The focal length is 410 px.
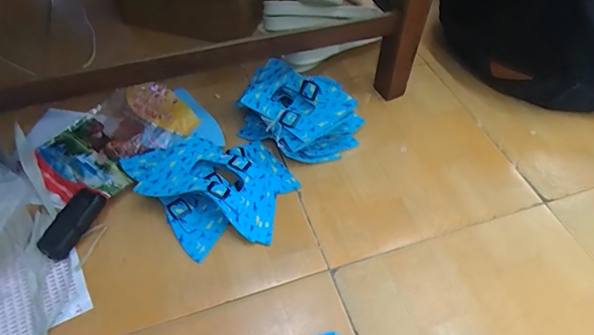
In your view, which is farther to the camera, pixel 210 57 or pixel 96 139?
pixel 96 139

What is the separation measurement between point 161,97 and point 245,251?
0.329 m

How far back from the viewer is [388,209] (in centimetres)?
68.7

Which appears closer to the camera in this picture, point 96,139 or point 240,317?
point 240,317

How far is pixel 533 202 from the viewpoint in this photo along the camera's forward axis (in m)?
0.707

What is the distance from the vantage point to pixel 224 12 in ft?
2.857

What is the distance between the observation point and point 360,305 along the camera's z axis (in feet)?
1.914

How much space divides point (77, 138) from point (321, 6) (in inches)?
21.26

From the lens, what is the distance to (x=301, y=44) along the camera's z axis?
69.8 centimetres

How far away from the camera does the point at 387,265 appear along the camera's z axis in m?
0.624

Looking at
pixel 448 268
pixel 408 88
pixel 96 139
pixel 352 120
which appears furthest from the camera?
pixel 408 88

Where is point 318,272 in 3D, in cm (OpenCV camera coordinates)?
(3.1, 15.6, 61.1)

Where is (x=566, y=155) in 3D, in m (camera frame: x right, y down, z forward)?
(0.505, -0.023, 0.774)

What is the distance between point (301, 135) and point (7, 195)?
0.434 m

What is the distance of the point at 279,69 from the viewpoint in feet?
2.491

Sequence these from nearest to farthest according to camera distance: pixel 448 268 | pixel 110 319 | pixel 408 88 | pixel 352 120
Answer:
1. pixel 110 319
2. pixel 448 268
3. pixel 352 120
4. pixel 408 88

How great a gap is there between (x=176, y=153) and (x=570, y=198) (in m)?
0.677

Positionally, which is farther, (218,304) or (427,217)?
(427,217)

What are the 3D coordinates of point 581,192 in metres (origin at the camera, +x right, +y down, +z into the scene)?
(0.501, 0.045, 0.727)

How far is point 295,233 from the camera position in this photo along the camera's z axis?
65.0 centimetres

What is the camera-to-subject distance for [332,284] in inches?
23.69

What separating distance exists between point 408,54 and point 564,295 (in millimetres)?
469

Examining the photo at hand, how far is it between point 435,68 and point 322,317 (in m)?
0.620
